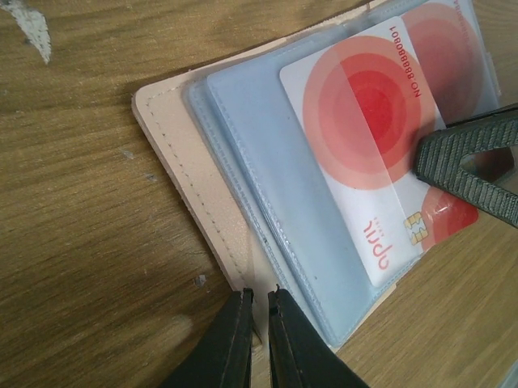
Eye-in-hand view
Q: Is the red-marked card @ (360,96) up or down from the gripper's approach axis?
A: up
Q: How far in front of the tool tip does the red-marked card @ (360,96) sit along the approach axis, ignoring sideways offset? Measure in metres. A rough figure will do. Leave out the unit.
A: 0.05
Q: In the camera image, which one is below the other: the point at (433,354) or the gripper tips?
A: the point at (433,354)
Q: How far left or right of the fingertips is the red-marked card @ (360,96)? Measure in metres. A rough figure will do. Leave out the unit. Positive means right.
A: 0.04
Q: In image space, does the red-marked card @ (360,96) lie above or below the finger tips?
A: above
